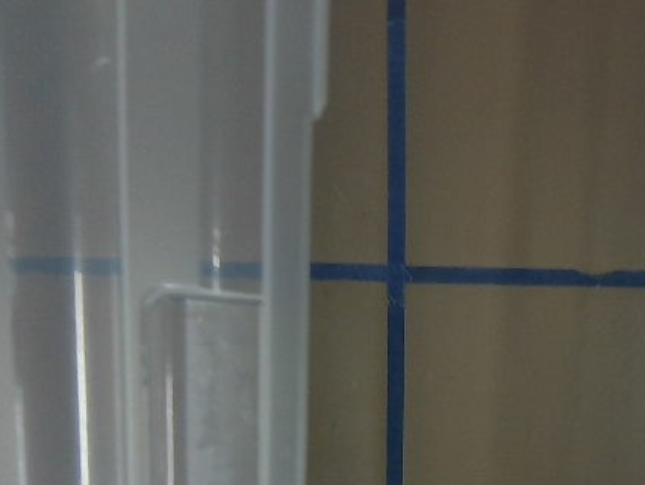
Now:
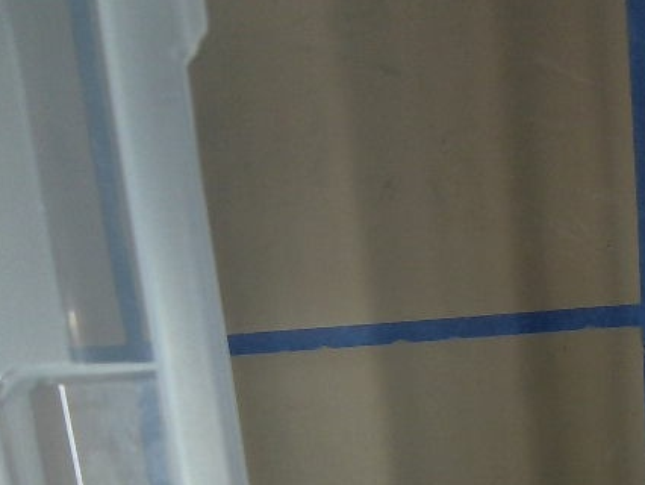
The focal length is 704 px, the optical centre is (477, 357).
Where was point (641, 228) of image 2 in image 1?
[389, 203]
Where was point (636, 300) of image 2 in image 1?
[383, 260]
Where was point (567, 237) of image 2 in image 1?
[330, 204]
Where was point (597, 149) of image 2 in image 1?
[357, 137]
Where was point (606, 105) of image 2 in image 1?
[366, 103]
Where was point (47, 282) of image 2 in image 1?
out of view
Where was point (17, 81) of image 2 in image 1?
out of view
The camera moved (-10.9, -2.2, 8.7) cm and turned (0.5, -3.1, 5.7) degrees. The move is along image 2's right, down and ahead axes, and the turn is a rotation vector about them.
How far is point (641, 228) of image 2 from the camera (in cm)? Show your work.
Same point in image 1: (389, 203)
Lens distortion: small
Corrected for the turn = (389, 203) rotated by (-0.5, 3.1, -5.7) degrees = (413, 218)
Parallax in x = 413 - 641 = -228 px
Pixels from centre = 413 - 477 = -64 px
Depth = (focal length * move right - pixels from centre * move ahead) / parallax = (704 * (-10.9) - (-64) * 8.7) / (-228) = (-7673.6 - (-556.8)) / (-228) = -7116.8 / (-228) = 31.2 cm
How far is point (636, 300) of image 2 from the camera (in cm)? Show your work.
Same point in image 1: (383, 260)
Lens distortion: small
Corrected for the turn = (383, 260) rotated by (-0.5, 3.1, -5.7) degrees = (413, 275)
Parallax in x = 413 - 636 = -223 px
Pixels from centre = 413 - 477 = -64 px
Depth = (focal length * move right - pixels from centre * move ahead) / parallax = (704 * (-10.9) - (-64) * 8.7) / (-223) = (-7673.6 - (-556.8)) / (-223) = -7116.8 / (-223) = 31.9 cm
